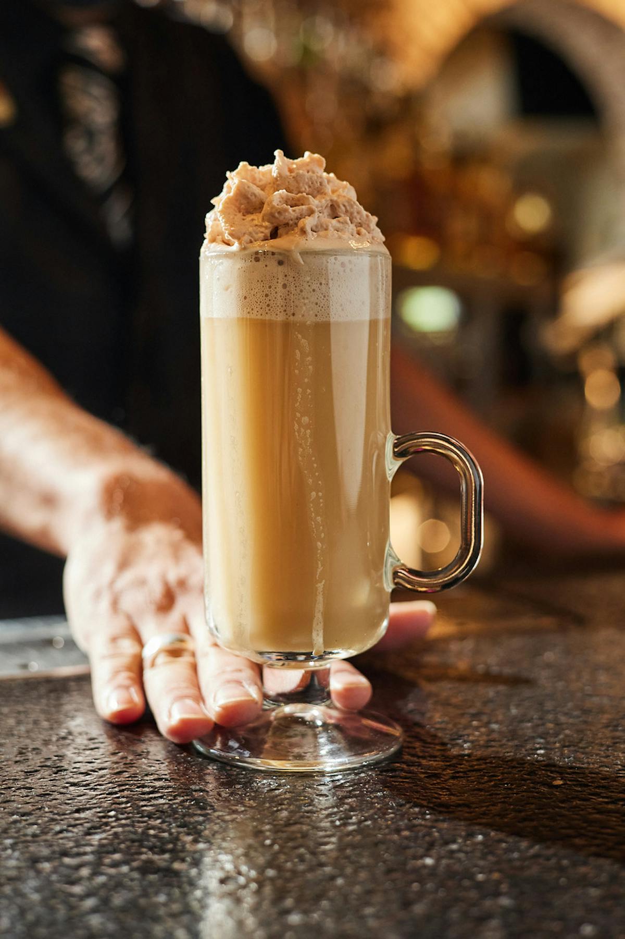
Operator: The foam layer @ 296,284, length end to end? Use a full sentence.
Robot: The estimated length of the foam layer @ 296,284 is 59 mm.
Operator: The glass base, length end to end? Use a full sentence.
Robot: The estimated length of the glass base is 68 mm.
Operator: The whipped cream topping, length end to end? Use a full sentence.
Robot: The estimated length of the whipped cream topping is 51 mm.
Operator: The glass mug, length end to end? Use a full sentence.
Robot: The estimated length of the glass mug is 168 mm.
Operator: Teleop here, how wide is the glass mug so I can set the jaws? Use a full sentence.
Robot: The real width of the glass mug is roughly 89 mm.
Operator: How far is the glass mug from me, looking through this camera? Use a full sentence.
Robot: The photo places the glass mug at a depth of 498 mm.
Operator: What depth does the camera see the foam layer @ 296,284 at? Use a full sentence.
Robot: The camera depth at the foam layer @ 296,284 is 485 mm.
